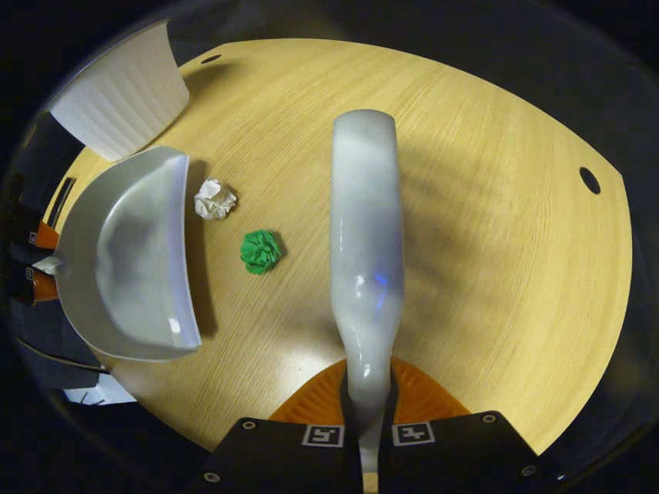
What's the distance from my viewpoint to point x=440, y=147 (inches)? About 8.1 inches
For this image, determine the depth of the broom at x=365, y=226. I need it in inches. About 3.9 inches
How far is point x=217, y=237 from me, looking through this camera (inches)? About 8.1 inches
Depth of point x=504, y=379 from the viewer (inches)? About 5.7 inches
